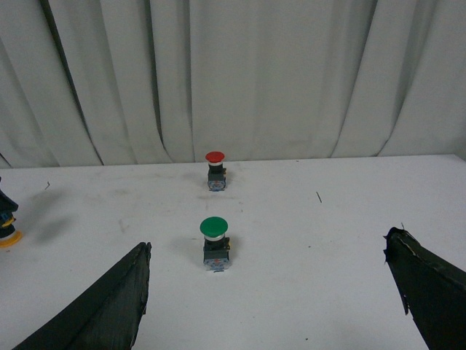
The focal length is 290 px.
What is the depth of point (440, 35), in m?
0.53
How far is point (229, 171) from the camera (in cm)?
67.7
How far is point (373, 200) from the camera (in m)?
0.56
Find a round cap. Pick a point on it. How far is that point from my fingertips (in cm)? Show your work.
Where the fingertips would meet: pixel (256, 243), depth: about 10.0 cm
Round cap: pixel (214, 227), depth: about 39.2 cm
Forward = object depth - fingertip depth = 39.2 - 10.0 = 29.2 cm
Right of the fingertips: about -3.4 cm
Down from the fingertips: about 4.4 cm
Total distance = sqrt(forward^2 + right^2 + down^2) = sqrt(29.2^2 + (-3.4)^2 + 4.4^2) = 29.7 cm
